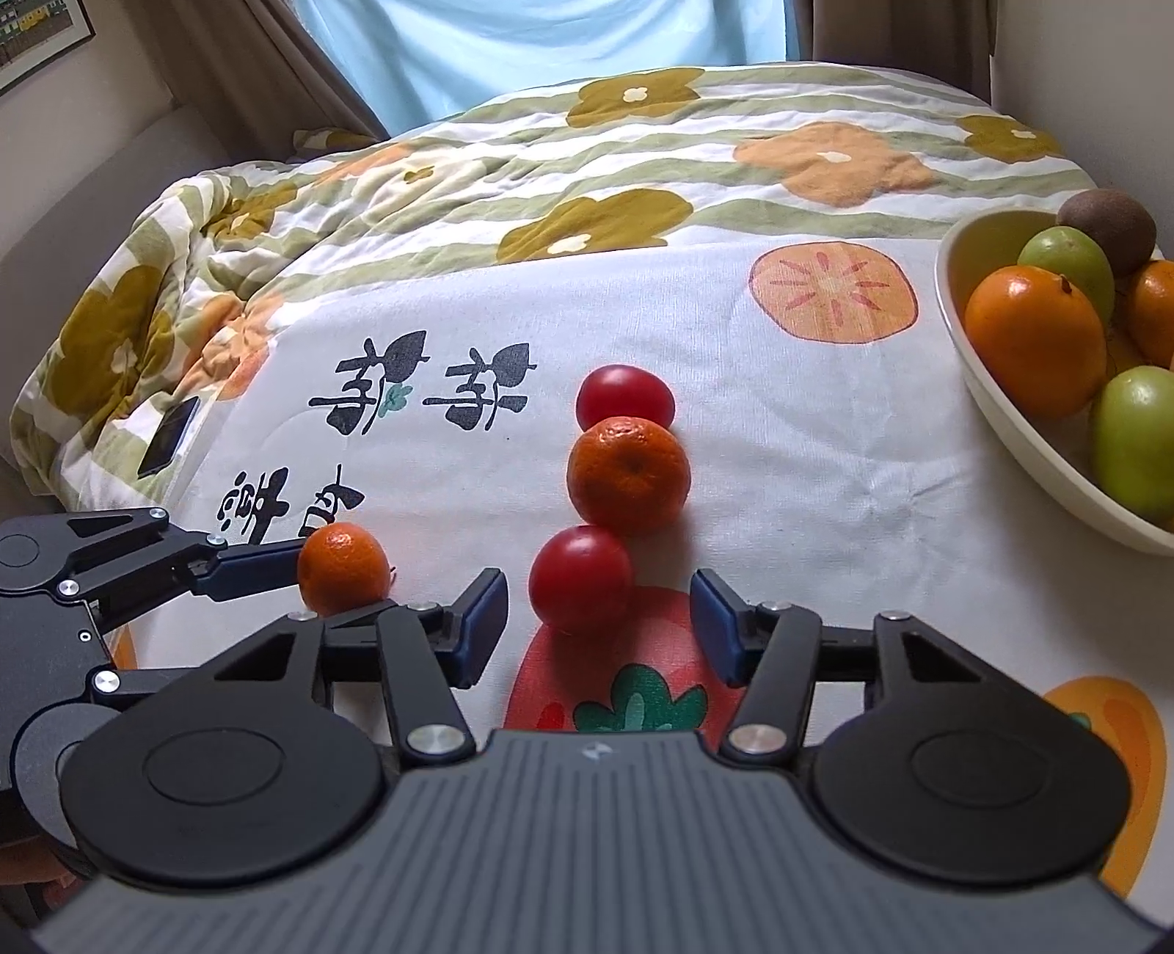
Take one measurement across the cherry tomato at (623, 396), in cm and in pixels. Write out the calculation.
True size ≈ 3.5 cm
Endpoints: (578, 398), (673, 395)
Apparent size = √((673 - 578)² + (398 - 395)²) = 95 px
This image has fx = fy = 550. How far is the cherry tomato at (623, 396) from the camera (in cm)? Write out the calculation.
Distance from the camera = focal length × true size / apparent size = 550 × 3.5 / 95 = 20.3 cm
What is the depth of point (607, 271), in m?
0.279
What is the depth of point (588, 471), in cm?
16.7
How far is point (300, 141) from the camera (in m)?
1.300
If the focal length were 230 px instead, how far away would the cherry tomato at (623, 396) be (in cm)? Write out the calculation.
Distance from the camera = focal length × true size / apparent size = 230 × 3.5 / 95 = 8.5 cm
